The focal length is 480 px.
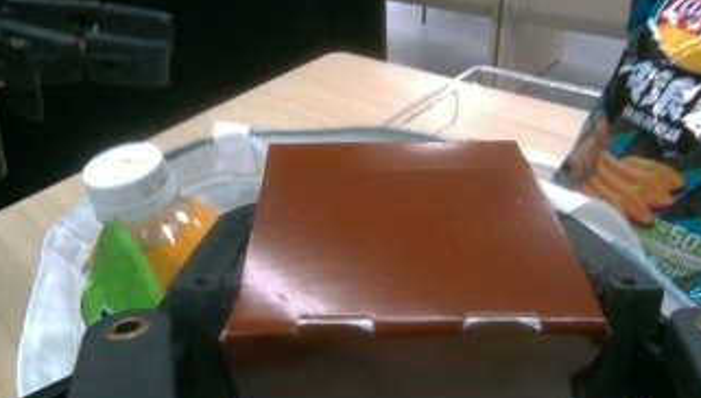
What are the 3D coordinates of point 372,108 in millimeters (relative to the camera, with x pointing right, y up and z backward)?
(25, 104, -546)

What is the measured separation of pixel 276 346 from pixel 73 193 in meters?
0.470

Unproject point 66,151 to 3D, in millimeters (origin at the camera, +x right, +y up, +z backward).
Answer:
(-720, 119, -1197)

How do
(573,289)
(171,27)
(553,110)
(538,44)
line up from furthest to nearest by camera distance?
(538,44), (553,110), (171,27), (573,289)

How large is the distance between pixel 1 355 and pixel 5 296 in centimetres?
6.0

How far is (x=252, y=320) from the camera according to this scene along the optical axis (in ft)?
0.216

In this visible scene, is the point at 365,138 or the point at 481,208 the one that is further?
the point at 365,138

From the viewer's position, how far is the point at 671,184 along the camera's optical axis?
0.268m

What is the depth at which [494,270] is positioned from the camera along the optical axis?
0.074m

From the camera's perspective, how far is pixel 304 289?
70 mm

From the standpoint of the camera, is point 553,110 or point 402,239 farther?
point 553,110

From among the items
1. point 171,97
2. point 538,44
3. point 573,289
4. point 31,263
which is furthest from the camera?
point 538,44

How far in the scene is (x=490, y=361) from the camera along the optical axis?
0.231 ft

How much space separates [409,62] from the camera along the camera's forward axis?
2.147m

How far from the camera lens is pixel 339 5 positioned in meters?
1.453

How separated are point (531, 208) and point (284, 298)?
0.048 metres

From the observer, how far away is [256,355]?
2.63 inches

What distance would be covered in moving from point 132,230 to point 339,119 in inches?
15.04

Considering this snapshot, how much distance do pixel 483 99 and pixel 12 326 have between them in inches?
19.21

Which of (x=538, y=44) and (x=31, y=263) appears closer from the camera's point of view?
(x=31, y=263)

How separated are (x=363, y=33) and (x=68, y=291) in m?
1.359

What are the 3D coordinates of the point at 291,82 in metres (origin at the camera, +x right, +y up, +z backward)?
(-0.077, 0.152, -0.622)

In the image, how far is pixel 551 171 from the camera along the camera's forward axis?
0.425 metres
